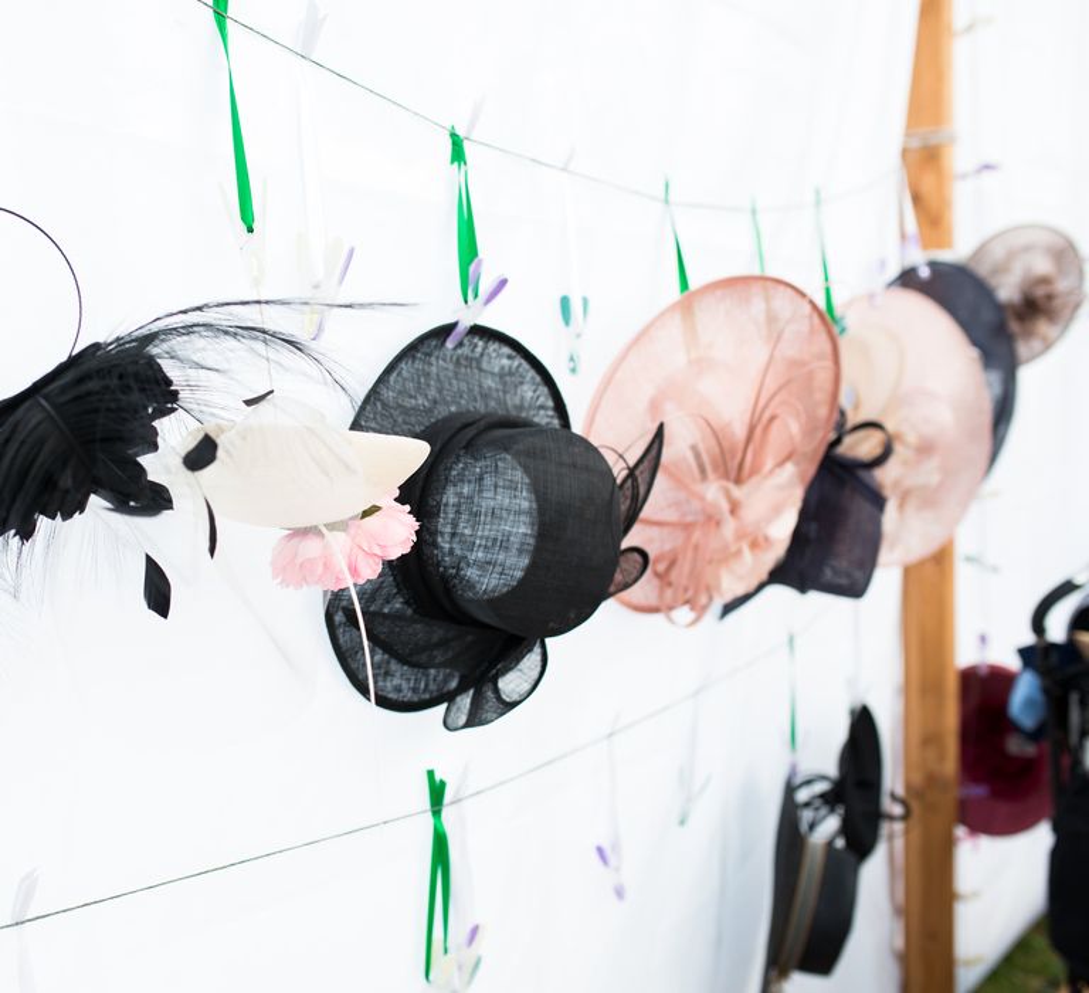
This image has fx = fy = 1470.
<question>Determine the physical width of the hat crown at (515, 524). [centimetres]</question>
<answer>21.5 centimetres.</answer>
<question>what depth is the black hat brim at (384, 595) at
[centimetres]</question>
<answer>145.7 centimetres.</answer>
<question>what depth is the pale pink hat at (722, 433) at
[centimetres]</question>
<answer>182.4 centimetres.</answer>
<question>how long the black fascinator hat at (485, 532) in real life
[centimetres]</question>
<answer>38.2 centimetres.</answer>
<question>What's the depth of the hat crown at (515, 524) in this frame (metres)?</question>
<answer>1.383 metres.</answer>
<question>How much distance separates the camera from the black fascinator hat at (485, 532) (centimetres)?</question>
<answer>139.3 centimetres.</answer>
